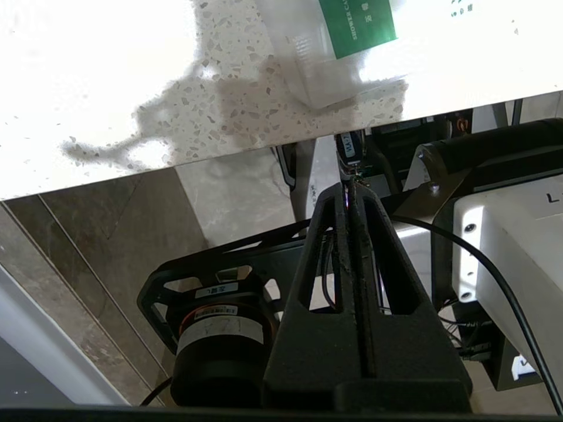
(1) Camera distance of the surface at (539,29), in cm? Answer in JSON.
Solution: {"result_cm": 17.3}
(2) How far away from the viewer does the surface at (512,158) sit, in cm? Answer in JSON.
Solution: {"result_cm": 37.3}
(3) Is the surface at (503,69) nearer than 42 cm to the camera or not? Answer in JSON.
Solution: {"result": true}
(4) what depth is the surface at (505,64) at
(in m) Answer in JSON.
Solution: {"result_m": 0.183}
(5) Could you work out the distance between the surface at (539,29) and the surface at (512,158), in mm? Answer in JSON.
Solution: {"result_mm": 232}
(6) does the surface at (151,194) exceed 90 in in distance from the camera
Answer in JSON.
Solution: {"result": false}
